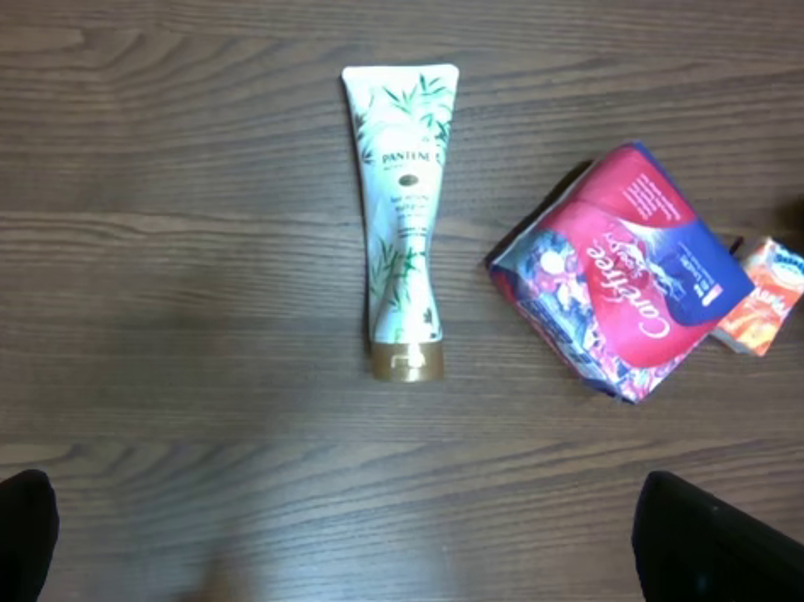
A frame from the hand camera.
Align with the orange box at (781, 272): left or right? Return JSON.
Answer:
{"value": "right"}
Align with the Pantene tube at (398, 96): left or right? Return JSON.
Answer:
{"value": "right"}
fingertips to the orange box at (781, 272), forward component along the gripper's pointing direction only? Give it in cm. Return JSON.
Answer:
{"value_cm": 28.6}
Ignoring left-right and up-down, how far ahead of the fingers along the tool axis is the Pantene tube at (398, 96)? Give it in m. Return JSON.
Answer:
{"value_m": 0.317}
